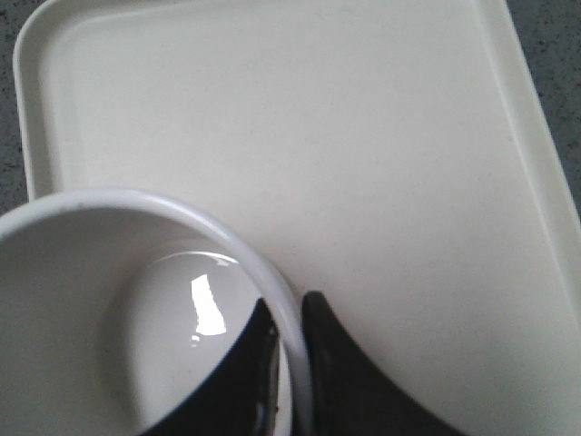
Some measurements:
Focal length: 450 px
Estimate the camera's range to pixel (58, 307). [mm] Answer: 143 millimetres
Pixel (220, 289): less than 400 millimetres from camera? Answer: yes
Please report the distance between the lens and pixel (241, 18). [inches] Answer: 8.3 inches
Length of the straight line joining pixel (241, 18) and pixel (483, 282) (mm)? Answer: 161 millimetres
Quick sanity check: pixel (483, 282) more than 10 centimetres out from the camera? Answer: yes
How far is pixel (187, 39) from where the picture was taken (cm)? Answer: 20.7 centimetres
